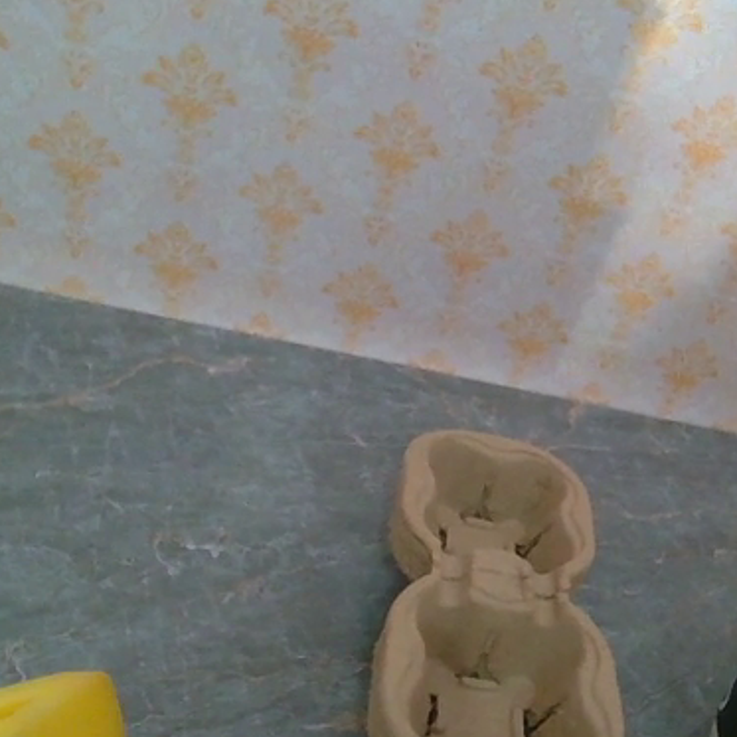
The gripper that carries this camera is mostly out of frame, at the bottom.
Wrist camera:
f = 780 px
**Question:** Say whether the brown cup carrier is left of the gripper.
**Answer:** nope

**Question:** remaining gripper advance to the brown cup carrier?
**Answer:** Approx. 20.7 centimeters.

